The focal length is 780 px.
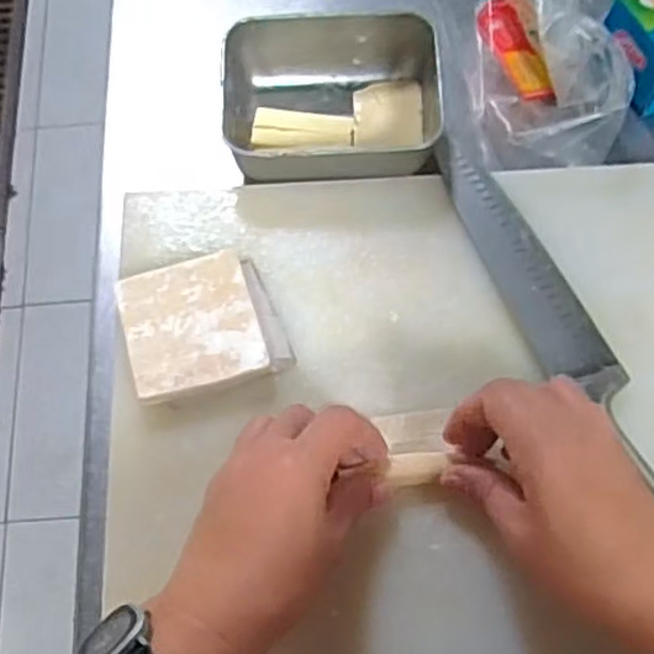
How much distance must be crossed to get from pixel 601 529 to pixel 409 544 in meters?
0.11

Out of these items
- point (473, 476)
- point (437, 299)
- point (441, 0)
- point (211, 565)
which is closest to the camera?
point (211, 565)

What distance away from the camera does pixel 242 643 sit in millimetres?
310

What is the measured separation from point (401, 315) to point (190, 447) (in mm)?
143

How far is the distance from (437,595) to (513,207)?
0.24 meters

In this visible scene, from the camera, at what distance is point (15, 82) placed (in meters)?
1.74

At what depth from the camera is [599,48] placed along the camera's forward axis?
1.684 feet

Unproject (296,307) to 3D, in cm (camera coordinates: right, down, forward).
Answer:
(-1.8, -1.1, 46.3)

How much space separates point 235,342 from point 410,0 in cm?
31.3

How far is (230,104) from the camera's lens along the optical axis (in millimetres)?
496

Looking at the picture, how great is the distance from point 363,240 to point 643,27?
0.718 feet

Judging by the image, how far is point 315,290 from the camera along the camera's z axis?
0.47 m

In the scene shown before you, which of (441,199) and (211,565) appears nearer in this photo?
(211,565)

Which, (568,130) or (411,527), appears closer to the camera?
(411,527)

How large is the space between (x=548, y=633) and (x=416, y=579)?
67 mm

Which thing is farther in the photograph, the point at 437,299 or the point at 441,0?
the point at 441,0

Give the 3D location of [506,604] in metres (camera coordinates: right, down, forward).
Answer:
(0.089, 0.138, 0.386)

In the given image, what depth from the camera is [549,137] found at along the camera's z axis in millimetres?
496

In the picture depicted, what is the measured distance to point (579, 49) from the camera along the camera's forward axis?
0.52m

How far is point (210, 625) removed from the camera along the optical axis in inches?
12.08

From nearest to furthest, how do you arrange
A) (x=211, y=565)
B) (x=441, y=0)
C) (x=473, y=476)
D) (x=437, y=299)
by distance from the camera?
1. (x=211, y=565)
2. (x=473, y=476)
3. (x=437, y=299)
4. (x=441, y=0)

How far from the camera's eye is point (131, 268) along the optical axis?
469 mm

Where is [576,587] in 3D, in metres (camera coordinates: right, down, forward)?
(0.105, 0.110, 0.328)
